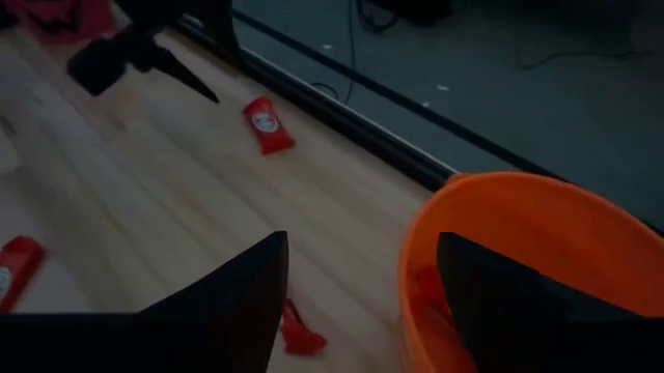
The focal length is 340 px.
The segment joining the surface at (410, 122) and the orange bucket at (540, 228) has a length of 142.1 cm.
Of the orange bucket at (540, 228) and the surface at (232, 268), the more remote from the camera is the orange bucket at (540, 228).
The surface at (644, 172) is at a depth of 140.8 cm.
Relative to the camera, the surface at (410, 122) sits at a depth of 157.9 cm.
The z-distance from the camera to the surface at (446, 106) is 165.0 cm.
